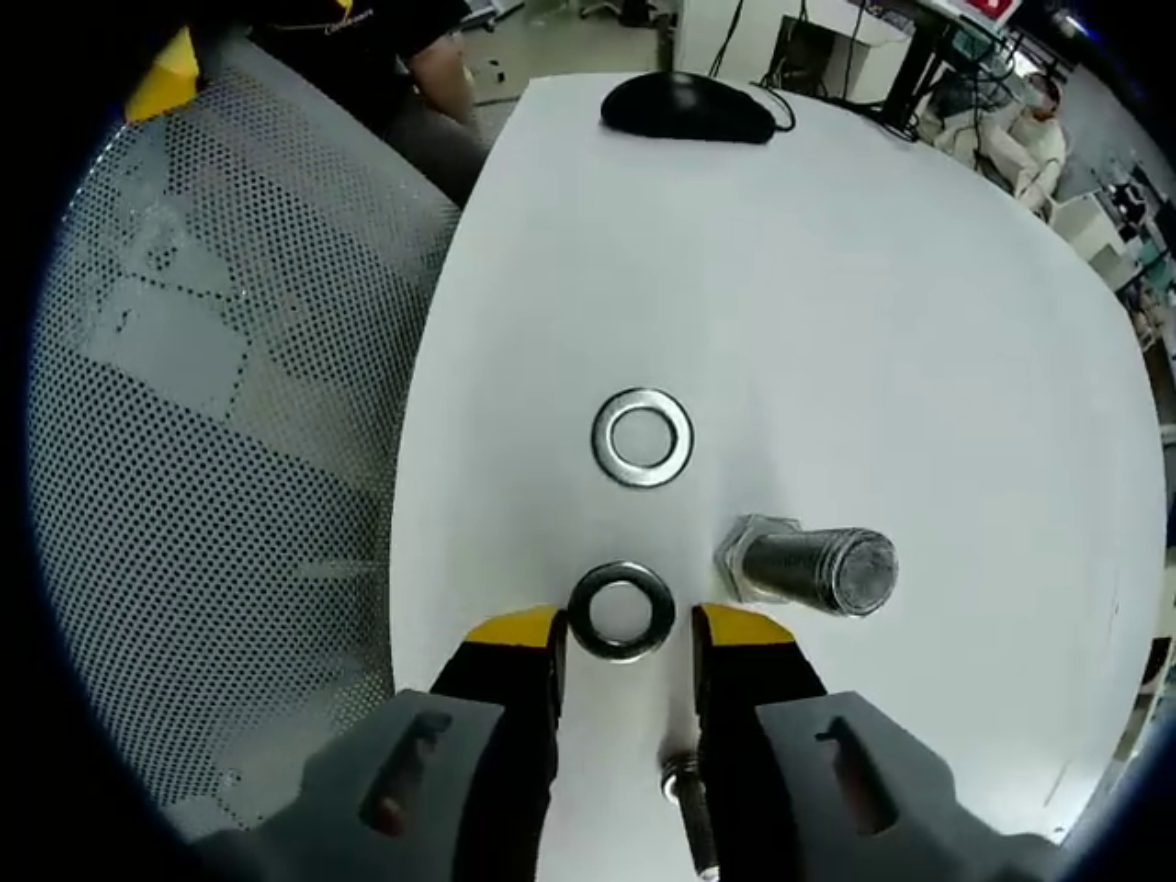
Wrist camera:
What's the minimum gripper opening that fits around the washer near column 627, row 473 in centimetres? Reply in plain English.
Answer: In reality, the washer near column 627, row 473 is 3.6 centimetres wide.
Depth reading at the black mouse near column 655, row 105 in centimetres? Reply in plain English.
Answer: The camera sees the black mouse near column 655, row 105 at a depth of 16.9 centimetres.
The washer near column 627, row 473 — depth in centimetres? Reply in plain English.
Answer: Seen from the camera, the washer near column 627, row 473 lies at a depth of 13.5 centimetres.
